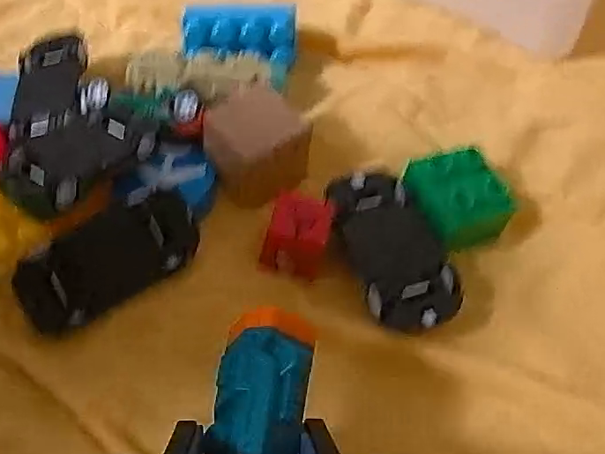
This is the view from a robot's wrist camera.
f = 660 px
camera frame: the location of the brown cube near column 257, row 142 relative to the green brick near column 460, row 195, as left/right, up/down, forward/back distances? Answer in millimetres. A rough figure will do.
Left: 70 millimeters, then up: 19 millimeters, then forward: 8 millimeters.
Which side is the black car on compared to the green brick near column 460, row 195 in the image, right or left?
Left.
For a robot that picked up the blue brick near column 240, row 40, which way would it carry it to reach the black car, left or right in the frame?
Left.
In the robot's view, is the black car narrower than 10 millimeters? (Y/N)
N.
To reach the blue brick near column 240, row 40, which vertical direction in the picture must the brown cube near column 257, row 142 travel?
Up.
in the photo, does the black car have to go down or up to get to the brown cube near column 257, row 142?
Up.
